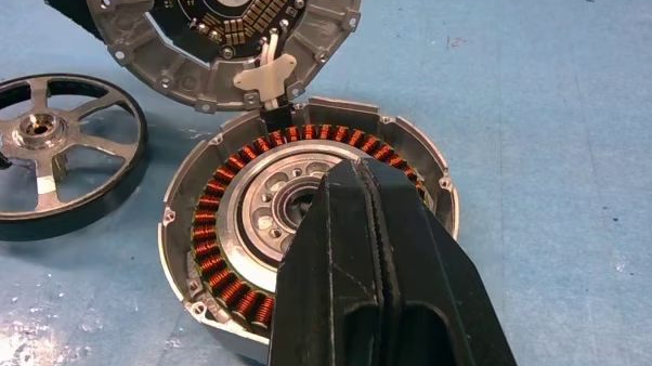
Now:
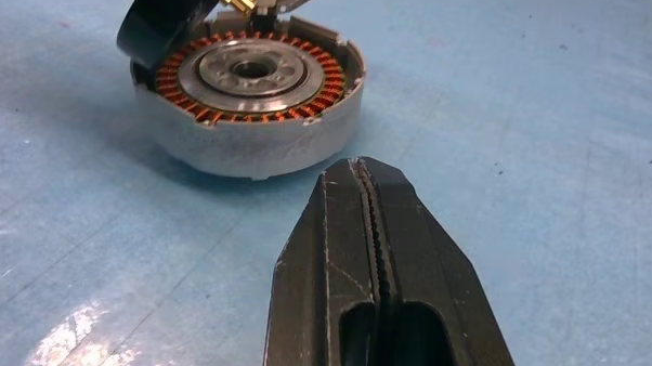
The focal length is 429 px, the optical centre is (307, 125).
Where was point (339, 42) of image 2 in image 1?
[384, 118]
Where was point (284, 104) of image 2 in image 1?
hidden
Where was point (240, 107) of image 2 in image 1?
hidden
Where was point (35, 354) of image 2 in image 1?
out of view
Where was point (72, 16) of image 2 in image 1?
hidden
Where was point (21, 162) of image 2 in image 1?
out of view
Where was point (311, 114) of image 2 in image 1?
hidden
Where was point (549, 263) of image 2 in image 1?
out of view
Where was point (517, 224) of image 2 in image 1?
out of view
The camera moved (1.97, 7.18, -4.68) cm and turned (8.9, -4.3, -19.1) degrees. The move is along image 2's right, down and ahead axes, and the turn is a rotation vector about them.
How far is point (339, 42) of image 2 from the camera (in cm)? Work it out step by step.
In image 1: (384, 118)
Lens distortion: small
Without the rotation = (384, 118) rotated by (-8.9, 4.3, 19.1) degrees = (405, 216)
Disparity in y = 216 − 42 = 174 px
Pixels from centre = 216 − 125 = 91 px
Depth = (focal length × move down − pixels from centre × move ahead) / disparity = (429 × 7.18 − 91 × (-4.68)) / 174 = (3080.22 − (-425.88)) / 174 = 3506.1 / 174 = 20.1 cm
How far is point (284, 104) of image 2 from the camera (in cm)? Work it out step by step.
In image 1: hidden, so can't triangulate
Estimated depth ≈ 17.0 cm
